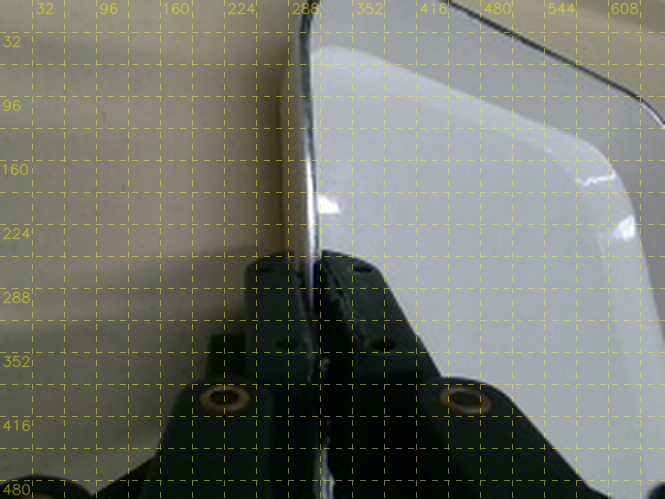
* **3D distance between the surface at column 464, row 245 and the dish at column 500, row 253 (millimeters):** 14
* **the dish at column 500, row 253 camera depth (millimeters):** 178
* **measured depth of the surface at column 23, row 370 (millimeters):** 91
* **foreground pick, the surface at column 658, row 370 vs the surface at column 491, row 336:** surface at column 491, row 336
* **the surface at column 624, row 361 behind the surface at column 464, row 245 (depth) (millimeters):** 28
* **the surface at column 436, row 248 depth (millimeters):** 163
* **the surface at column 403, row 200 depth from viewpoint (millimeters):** 159
